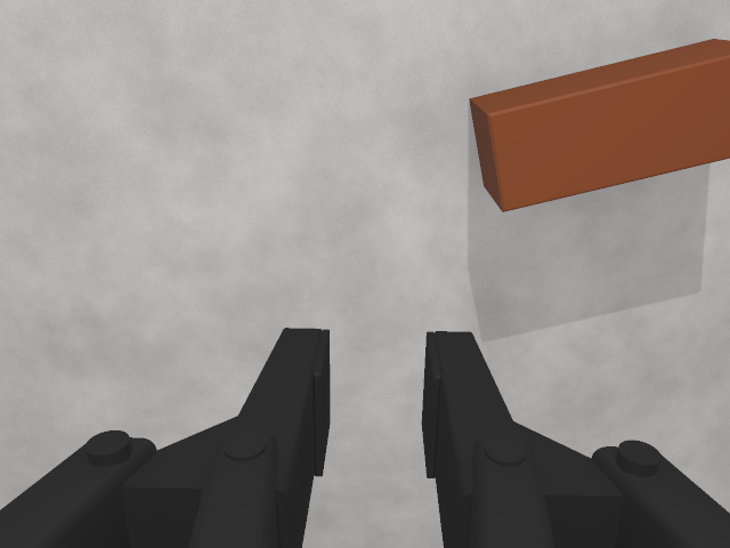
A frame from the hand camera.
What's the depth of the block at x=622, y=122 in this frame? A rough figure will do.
28 cm
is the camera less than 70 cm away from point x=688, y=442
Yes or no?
yes
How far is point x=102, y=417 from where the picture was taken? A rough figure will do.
40 cm
